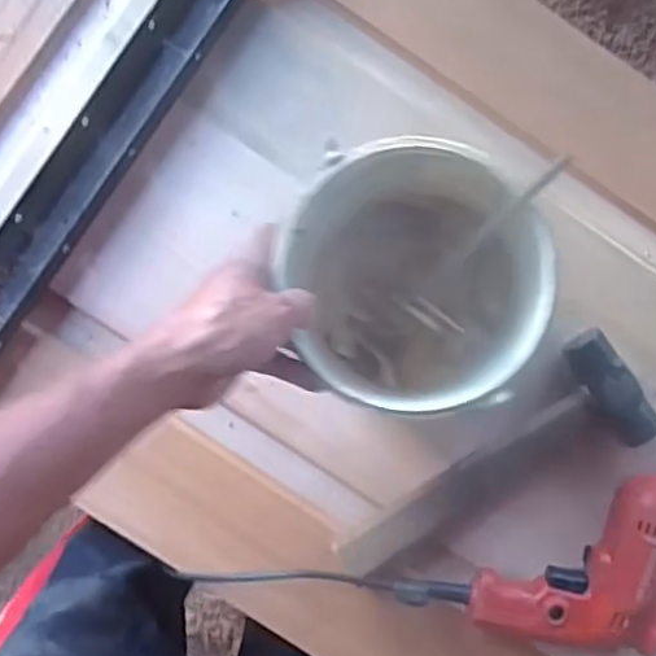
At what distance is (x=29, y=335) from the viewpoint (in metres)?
0.695

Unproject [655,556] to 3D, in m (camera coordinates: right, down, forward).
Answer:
(0.278, 0.194, 0.609)

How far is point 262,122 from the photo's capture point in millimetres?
658

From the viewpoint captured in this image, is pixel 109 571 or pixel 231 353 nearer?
pixel 231 353

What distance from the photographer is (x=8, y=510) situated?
36.5cm

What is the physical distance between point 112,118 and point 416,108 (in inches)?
10.73

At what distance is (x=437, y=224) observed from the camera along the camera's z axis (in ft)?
2.006

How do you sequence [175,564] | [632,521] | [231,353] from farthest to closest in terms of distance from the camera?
1. [175,564]
2. [632,521]
3. [231,353]

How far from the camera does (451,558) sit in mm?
677

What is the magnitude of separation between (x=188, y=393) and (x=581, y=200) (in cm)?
44.1

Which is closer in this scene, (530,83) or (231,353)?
(231,353)

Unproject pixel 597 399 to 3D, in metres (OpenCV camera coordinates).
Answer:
(0.241, 0.064, 0.640)

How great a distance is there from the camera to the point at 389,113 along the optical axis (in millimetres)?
650

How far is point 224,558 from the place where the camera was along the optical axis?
708mm

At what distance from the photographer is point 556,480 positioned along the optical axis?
0.728m

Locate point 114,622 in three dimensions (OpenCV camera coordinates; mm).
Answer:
(-182, 254, 683)

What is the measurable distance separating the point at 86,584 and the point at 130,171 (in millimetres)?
365

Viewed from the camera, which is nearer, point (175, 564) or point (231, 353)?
point (231, 353)

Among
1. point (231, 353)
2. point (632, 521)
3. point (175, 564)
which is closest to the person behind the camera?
point (231, 353)

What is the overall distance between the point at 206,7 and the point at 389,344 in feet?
1.146

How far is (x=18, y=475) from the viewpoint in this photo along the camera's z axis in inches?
14.33

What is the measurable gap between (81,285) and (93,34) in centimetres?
22.9

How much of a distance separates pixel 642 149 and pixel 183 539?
56.4 centimetres
